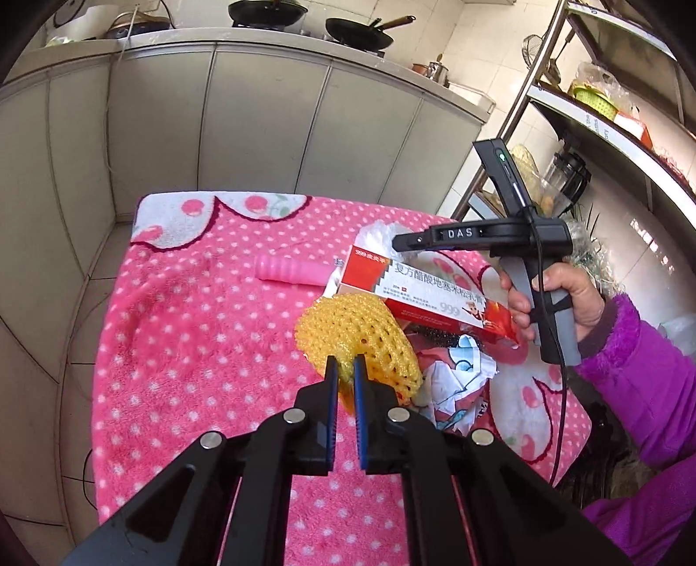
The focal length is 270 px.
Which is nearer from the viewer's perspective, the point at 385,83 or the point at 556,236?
the point at 556,236

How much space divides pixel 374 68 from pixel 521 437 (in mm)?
1060

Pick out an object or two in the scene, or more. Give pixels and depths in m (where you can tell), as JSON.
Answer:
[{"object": "pink tube", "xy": [289, 271], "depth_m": 0.241}, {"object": "yellow foam fruit net", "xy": [349, 327]}, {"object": "red-and-white carton", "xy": [419, 292], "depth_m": 0.189}, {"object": "purple sleeve", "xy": [642, 362]}]

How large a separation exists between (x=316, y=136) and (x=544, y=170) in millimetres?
892

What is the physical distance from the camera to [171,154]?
2.374 ft

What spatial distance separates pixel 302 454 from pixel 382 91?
1.08 m

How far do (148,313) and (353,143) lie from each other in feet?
3.24

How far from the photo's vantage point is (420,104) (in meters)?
0.89

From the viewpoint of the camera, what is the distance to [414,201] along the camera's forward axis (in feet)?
4.22

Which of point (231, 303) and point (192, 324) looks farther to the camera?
point (231, 303)

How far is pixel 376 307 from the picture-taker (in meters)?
0.15

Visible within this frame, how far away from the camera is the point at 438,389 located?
0.15 meters

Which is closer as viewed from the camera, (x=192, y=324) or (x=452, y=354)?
(x=452, y=354)

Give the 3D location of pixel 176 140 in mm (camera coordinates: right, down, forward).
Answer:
(-585, -497, 698)

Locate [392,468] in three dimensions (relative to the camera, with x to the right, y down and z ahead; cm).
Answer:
(1.3, 5.2, 6.3)

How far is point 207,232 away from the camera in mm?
266

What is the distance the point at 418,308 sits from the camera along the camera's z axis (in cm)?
18.0

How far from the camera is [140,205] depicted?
25.0cm
